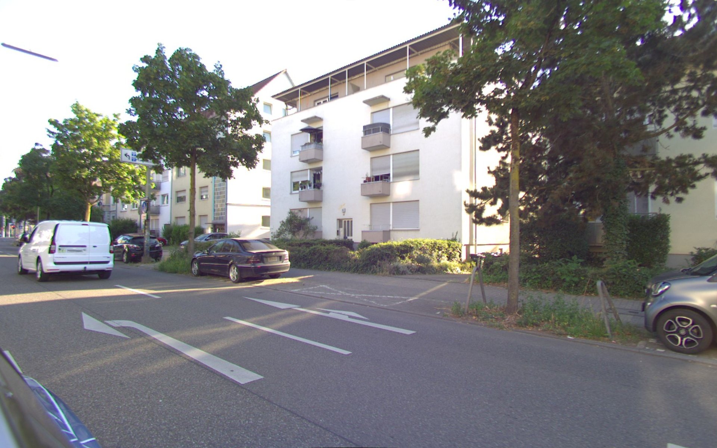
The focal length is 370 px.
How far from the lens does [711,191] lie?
13077 mm

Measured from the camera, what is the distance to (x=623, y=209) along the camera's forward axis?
1046 centimetres

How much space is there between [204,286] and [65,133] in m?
22.2

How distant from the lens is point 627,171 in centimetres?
1005

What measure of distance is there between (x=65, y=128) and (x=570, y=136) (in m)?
30.2

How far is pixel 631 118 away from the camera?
10.1m

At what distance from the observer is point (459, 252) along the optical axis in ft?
62.8

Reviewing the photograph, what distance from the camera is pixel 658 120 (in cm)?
1159

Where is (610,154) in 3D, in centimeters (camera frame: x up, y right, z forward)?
(136, 525, 761)

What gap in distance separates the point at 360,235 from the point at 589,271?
1546 cm

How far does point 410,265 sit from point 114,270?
9.95 m

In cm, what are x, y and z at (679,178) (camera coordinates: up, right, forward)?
(109, 829, 946)

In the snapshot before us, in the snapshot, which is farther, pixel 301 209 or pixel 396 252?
pixel 301 209

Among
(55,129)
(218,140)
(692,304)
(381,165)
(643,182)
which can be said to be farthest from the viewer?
(55,129)

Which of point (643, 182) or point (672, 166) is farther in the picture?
point (643, 182)

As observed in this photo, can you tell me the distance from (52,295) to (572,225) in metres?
15.4

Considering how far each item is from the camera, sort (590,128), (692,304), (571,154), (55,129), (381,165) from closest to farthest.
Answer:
(692,304) → (590,128) → (571,154) → (381,165) → (55,129)

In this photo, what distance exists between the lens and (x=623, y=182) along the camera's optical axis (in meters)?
9.14

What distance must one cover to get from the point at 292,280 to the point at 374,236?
1023 centimetres

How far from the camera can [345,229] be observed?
25.0 m

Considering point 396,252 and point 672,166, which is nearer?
point 672,166

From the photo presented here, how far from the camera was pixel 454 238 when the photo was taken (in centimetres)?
1938

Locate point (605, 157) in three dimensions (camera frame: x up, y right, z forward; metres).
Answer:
(1.29, 5.14, 7.58)
